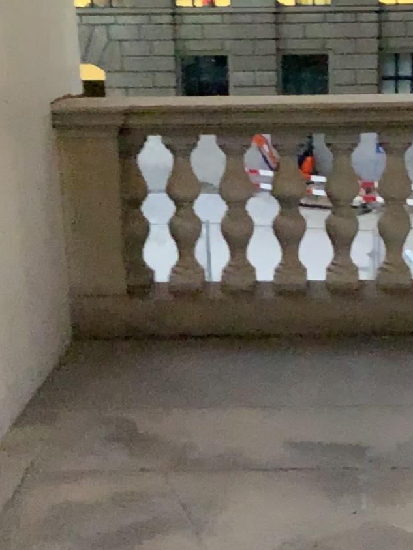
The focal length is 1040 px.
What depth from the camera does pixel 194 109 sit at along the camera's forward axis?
13.9 feet

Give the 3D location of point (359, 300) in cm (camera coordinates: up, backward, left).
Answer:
(-10, -437, -65)

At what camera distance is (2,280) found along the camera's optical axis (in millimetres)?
3546

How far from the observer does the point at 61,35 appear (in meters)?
4.27

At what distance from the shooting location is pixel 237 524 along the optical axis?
277 cm

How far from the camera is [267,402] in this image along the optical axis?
3.60 m

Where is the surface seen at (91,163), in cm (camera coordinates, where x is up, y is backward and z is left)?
(46, -435, 47)

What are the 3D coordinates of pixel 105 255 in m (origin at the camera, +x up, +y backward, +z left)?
(0.08, -4.46, 0.42)

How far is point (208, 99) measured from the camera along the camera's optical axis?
4.24m

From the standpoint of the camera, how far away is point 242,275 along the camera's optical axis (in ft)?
14.7

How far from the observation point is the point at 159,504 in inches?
114

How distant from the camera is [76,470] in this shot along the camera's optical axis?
312 centimetres
